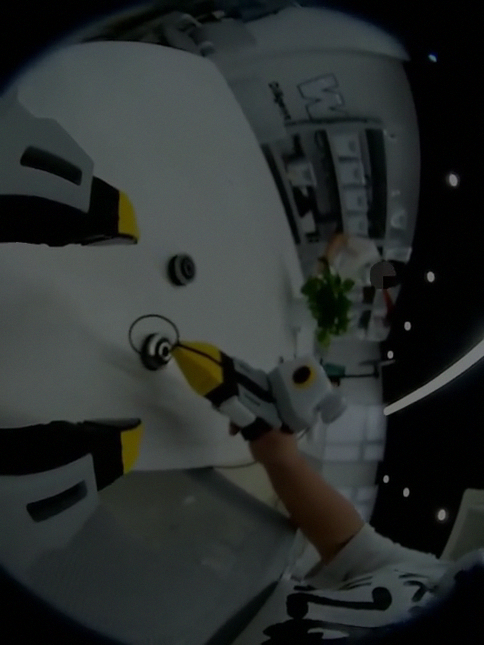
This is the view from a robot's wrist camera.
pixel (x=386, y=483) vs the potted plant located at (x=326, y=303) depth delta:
217 centimetres
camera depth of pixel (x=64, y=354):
14 centimetres
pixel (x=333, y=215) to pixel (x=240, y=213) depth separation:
187 centimetres
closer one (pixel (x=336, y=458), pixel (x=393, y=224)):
Pixel (x=393, y=224)
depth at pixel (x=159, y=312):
25 centimetres
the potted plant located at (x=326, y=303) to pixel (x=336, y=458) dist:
470 centimetres
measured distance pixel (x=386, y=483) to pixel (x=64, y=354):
576 centimetres
